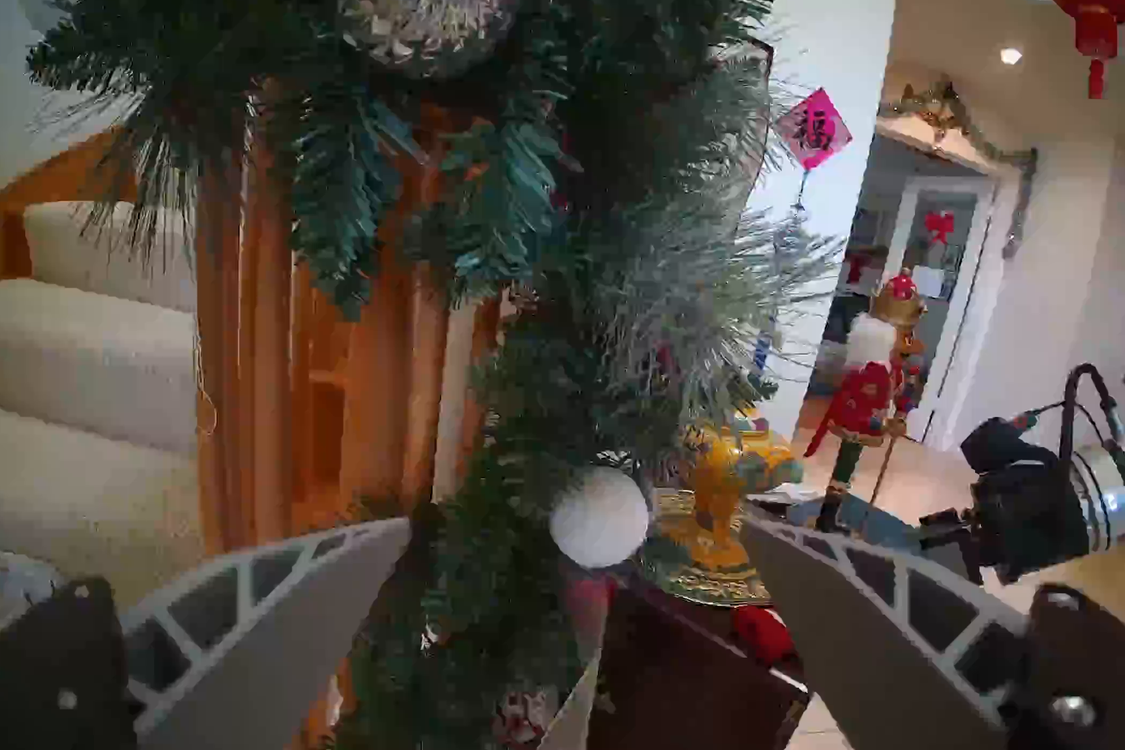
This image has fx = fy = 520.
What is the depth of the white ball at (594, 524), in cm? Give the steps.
Actual span ≈ 6.7 cm
Opposite edges: (565, 554), (636, 483)
Apparent span = √((636 - 565)² + (554 - 483)²) = 100 px
Distance = focal length × actual span / apparent span = 520 × 6.7 / 100 = 34.8 cm
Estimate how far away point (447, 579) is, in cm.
28.0
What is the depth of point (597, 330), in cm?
27.0
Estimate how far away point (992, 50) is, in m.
2.187
